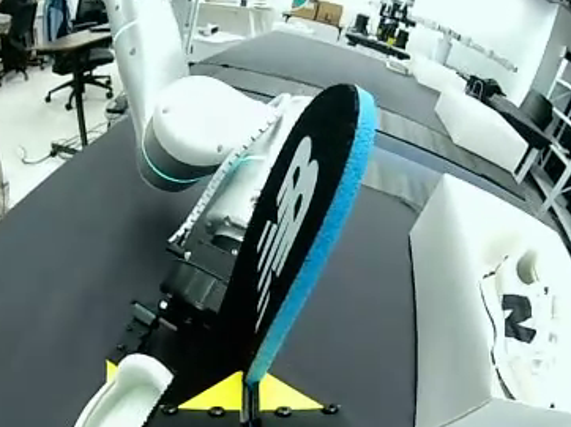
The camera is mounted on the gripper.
> I'd like the distance from the camera to the insole @ 300,219.
a. 0.093 metres b. 0.059 metres
a.
> how far between point 292,227 and the insole @ 300,219
(in metres)
0.005 metres
> Work out how far point 292,227 is from the camera's viewpoint.
a. 0.207 metres b. 0.096 metres c. 0.141 metres
b.
> Range to point 497,252?
a. 1.118 metres b. 2.280 metres c. 0.548 metres d. 4.651 metres
c.
> In this image, is point 234,129 over 0.2 metres away from the camera?
a. Yes b. No
a.
> How far into the scene is point 333,378, counting from the camera?
a. 0.348 metres b. 0.126 metres c. 0.210 metres d. 0.076 metres
a.
> Compute the depth of point 62,391 in camera coordinates.
a. 0.467 metres b. 0.252 metres
b.
> depth of point 13,122
a. 2.041 metres b. 0.983 metres c. 0.474 metres d. 4.236 metres
a.
